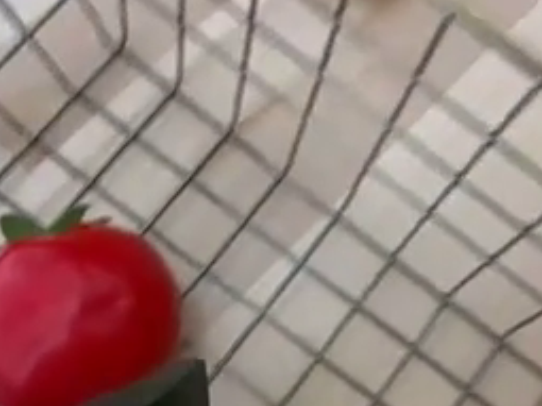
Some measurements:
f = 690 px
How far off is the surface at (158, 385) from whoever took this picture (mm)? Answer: 94 millimeters
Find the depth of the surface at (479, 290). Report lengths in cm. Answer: 28 centimeters
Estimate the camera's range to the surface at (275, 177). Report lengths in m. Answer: 0.29 meters
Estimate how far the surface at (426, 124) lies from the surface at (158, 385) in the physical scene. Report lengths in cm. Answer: 23 centimeters
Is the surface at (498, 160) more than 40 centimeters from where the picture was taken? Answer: Nope
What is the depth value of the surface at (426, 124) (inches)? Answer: 12 inches
